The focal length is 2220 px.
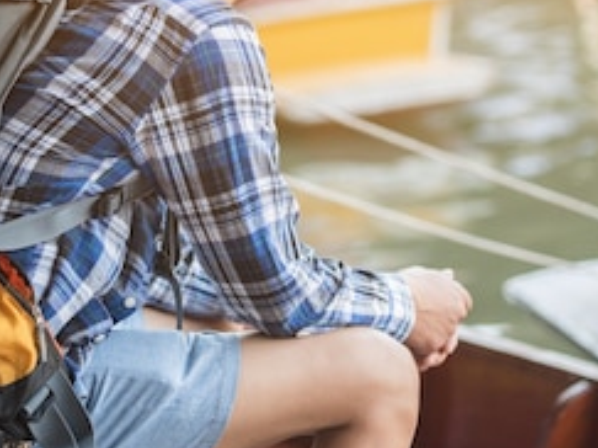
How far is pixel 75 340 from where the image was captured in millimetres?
3054

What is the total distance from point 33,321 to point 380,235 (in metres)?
6.15

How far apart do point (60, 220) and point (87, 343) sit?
0.20 metres

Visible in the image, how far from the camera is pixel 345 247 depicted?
885cm

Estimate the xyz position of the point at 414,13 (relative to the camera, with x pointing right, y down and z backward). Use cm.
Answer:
(52, -95, -1008)

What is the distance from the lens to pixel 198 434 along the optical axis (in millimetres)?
3088

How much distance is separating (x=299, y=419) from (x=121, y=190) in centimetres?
41

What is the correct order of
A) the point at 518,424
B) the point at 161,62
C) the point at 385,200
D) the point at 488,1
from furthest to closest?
1. the point at 488,1
2. the point at 385,200
3. the point at 518,424
4. the point at 161,62

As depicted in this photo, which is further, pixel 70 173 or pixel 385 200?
pixel 385 200

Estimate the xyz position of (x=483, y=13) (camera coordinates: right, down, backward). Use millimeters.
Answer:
(1178, -1344, -14213)

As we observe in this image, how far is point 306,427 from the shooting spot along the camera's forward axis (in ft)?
10.2

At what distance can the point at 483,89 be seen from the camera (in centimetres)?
1091

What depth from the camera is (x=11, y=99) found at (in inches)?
117

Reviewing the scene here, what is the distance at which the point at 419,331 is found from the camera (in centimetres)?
320

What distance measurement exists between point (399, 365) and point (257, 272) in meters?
0.25

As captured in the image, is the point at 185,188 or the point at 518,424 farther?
the point at 518,424

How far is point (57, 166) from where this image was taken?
9.77ft

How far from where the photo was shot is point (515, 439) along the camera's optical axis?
480 centimetres

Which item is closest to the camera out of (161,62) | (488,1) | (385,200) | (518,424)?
(161,62)

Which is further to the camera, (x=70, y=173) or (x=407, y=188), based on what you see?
(x=407, y=188)

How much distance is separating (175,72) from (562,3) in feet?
38.1

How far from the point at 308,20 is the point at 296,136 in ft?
2.44

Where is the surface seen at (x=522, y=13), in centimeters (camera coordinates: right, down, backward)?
(142, -134, -1414)
